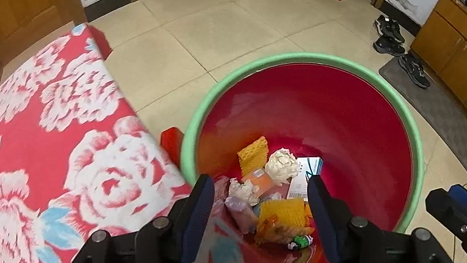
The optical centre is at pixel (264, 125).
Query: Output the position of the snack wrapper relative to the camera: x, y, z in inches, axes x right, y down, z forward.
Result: (0.8, 6.6, 12.3)
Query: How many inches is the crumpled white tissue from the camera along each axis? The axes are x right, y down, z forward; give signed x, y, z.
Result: (1.4, 3.1, 15.8)
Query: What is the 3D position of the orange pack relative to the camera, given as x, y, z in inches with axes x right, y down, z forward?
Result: (0.0, 3.9, 14.7)
